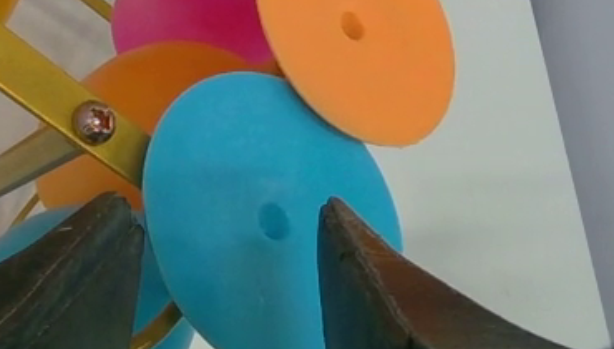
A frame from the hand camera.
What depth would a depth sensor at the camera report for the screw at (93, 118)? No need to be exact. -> 15 cm
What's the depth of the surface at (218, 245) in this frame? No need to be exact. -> 16 cm
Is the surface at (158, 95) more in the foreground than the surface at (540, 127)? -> Yes
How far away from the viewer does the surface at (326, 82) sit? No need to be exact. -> 19 cm
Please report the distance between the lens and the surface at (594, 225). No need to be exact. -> 95 cm
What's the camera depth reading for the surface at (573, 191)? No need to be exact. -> 92 cm
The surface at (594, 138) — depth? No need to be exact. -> 95 cm
